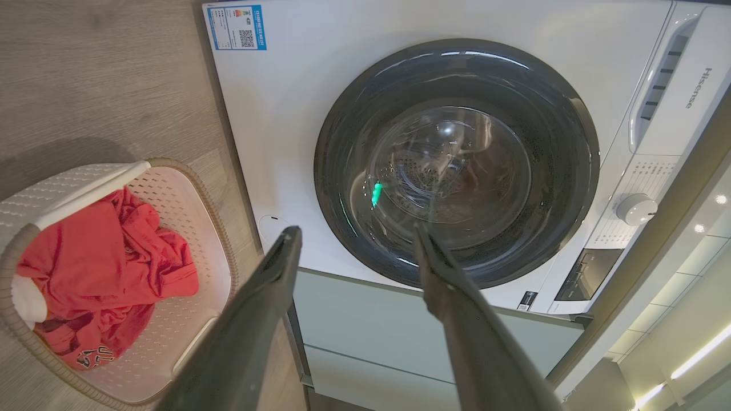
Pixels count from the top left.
The point at (261, 120): less than 100 cm from camera? Write 1 for yes and 0 for no.
1
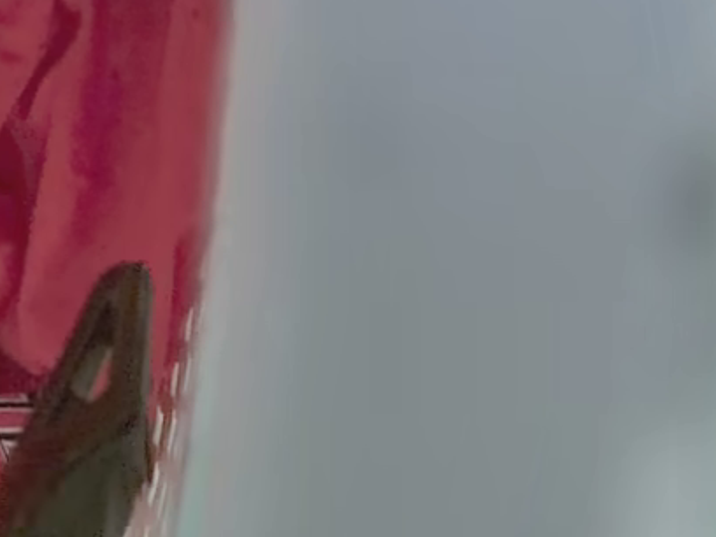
The point at (501, 476): less than 16 cm from camera? Write 1 for yes and 0 for no.
0
